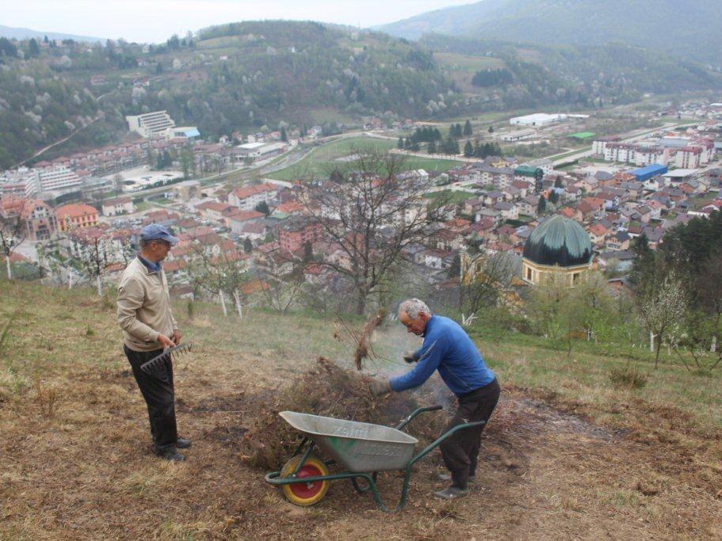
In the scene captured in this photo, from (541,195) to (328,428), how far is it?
5163cm

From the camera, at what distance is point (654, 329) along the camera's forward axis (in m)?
11.3

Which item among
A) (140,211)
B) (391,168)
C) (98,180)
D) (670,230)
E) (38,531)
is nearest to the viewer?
(38,531)

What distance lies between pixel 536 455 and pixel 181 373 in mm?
3516

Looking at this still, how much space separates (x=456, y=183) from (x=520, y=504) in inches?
2157

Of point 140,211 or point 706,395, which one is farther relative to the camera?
point 140,211

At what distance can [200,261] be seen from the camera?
1782 cm

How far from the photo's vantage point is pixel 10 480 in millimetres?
3433

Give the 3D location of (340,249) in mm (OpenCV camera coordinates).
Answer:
(-573, -592, 16104)

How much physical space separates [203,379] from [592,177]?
6136cm

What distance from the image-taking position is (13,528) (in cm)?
300

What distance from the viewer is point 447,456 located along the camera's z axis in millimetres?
3804

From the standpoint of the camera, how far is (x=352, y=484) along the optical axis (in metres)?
3.84

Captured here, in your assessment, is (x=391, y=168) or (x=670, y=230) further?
(x=670, y=230)

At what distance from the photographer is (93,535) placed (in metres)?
3.06

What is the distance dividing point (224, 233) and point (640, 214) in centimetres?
3372

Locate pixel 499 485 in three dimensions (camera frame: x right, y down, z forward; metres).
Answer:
(0.96, 1.48, 4.04)

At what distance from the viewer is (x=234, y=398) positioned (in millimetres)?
5256

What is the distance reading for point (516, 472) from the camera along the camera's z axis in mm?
4232

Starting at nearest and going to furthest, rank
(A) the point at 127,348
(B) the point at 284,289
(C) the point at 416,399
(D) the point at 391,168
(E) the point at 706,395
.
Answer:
(A) the point at 127,348
(C) the point at 416,399
(E) the point at 706,395
(D) the point at 391,168
(B) the point at 284,289

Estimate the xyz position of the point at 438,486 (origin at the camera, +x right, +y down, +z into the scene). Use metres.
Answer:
(0.52, 1.46, 3.94)

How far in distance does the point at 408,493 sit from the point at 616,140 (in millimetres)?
85183

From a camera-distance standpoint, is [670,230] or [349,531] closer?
[349,531]
